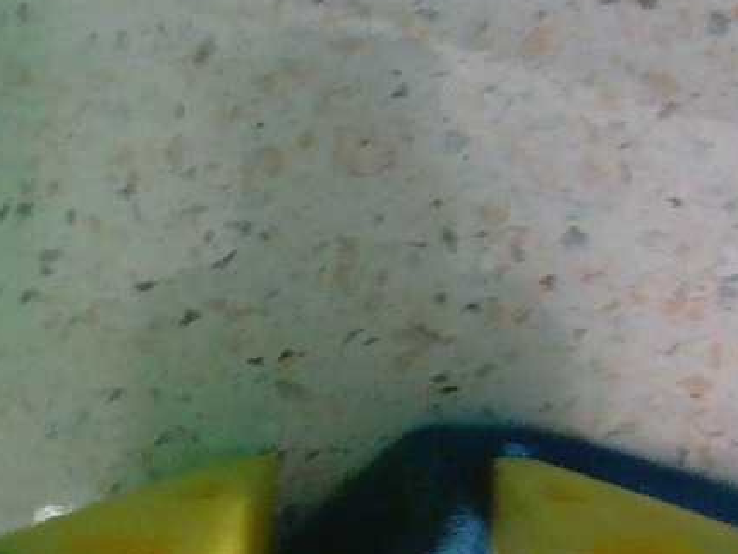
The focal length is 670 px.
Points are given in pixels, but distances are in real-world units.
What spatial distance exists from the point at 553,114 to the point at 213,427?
62mm

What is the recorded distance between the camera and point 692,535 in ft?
0.229

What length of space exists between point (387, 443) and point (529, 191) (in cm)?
4.0

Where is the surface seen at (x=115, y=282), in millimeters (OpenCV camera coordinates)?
(-33, 1, 87)

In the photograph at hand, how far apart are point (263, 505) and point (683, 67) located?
0.259 ft

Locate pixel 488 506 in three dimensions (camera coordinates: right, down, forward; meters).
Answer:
(0.017, 0.032, 0.094)

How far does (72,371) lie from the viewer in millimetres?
89

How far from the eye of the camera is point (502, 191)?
87 millimetres

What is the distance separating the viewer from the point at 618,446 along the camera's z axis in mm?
97

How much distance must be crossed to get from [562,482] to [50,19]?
83mm

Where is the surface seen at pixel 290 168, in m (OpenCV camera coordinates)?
(-0.010, -0.014, 0.084)

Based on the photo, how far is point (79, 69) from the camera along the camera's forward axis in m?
0.080

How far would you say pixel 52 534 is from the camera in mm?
70

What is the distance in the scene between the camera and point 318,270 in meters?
0.088

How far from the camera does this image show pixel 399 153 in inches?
3.34

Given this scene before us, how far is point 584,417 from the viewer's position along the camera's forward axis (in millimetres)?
95

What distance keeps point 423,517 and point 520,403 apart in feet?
0.068
